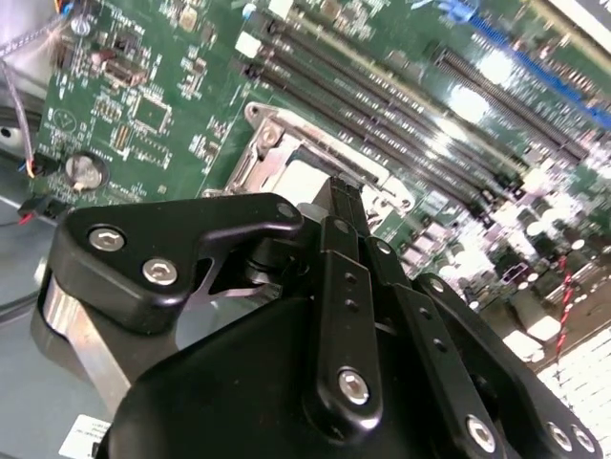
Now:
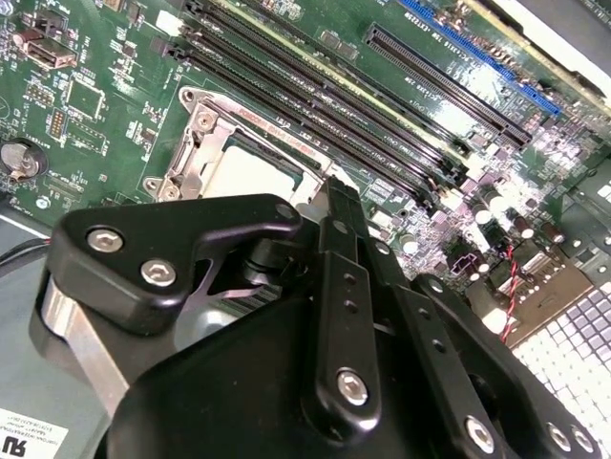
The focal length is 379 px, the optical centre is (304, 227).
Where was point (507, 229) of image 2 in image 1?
[556, 239]
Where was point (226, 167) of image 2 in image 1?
[288, 180]
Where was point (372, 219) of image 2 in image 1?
[426, 230]
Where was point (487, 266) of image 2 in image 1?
[536, 275]
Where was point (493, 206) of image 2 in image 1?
[544, 217]
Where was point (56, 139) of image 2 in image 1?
[119, 152]
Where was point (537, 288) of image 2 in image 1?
[584, 296]
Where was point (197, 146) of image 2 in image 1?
[260, 160]
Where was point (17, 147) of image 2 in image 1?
[82, 160]
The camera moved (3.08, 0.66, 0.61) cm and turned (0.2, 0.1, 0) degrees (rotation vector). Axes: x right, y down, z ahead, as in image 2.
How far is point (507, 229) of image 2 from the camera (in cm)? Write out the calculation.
Match in image 1: (556, 239)
Lens distortion: small
Corrected for the turn = (556, 239) rotated by (-0.2, -0.1, 0) degrees = (555, 240)
Parallax in x = 555 - 507 = 48 px
Pixels from centre = 555 - 304 = 251 px
Depth = (focal length * move right - pixels from centre * move ahead) / parallax = (379 * 3.08 - 251 * 0.61) / 48 = (1167.32 - 153.11) / 48 = 1014.21 / 48 = 21.1 cm
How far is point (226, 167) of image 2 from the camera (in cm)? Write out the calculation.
Match in image 1: (288, 180)
Lens distortion: small
Corrected for the turn = (288, 180) rotated by (-0.2, -0.1, 0) degrees = (287, 181)
Parallax in x = 287 - 226 = 61 px
Pixels from centre = 287 - 304 = -17 px
Depth = (focal length * move right - pixels from centre * move ahead) / parallax = (379 * 3.08 - (-17) * 0.61) / 61 = (1167.32 - (-10.37)) / 61 = 1177.69 / 61 = 19.3 cm
